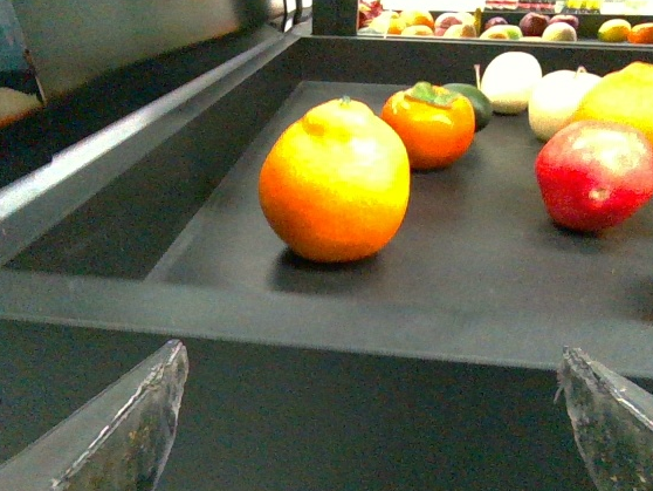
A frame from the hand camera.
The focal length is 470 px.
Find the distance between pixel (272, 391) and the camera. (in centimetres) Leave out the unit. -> 14.8
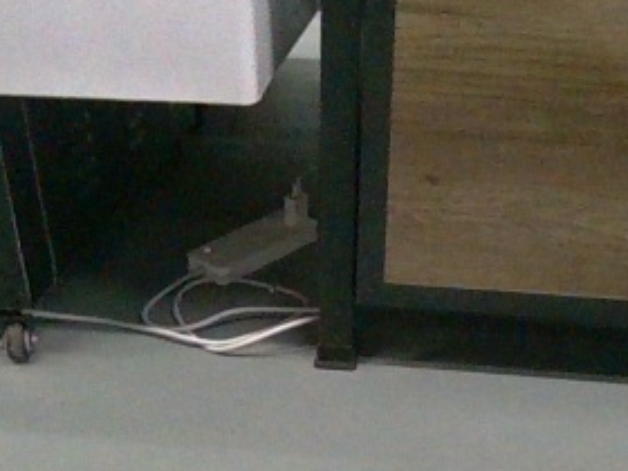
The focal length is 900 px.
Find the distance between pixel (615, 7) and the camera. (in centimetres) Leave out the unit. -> 84.3
